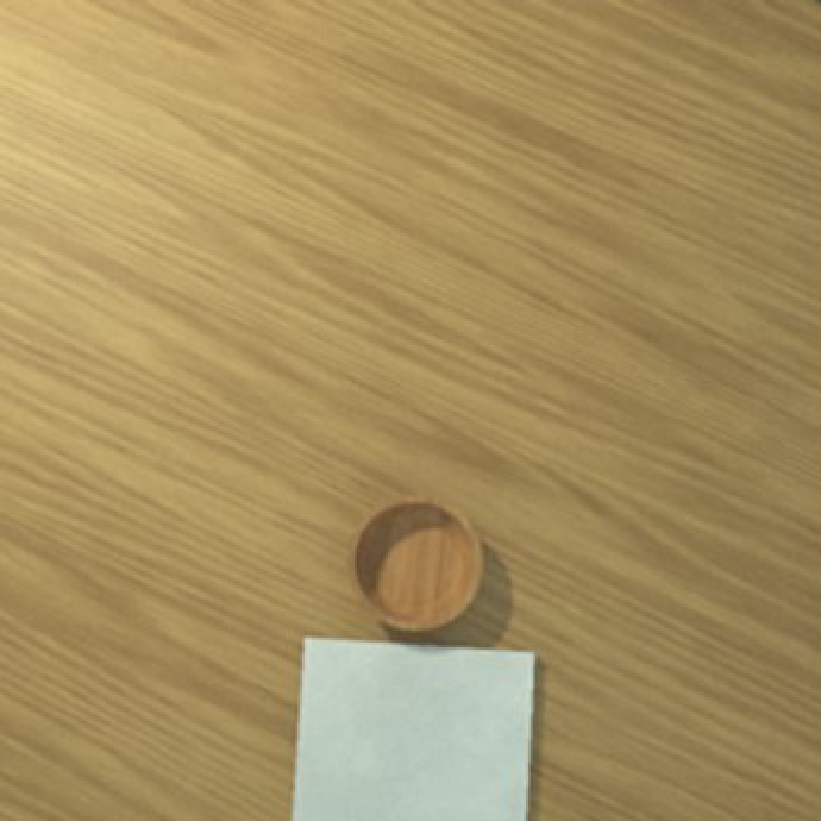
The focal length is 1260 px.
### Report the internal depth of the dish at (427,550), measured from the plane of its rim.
0.016 m

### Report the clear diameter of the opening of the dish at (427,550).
0.056 m

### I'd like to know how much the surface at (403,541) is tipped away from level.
0°

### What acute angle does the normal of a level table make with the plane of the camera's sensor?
81°

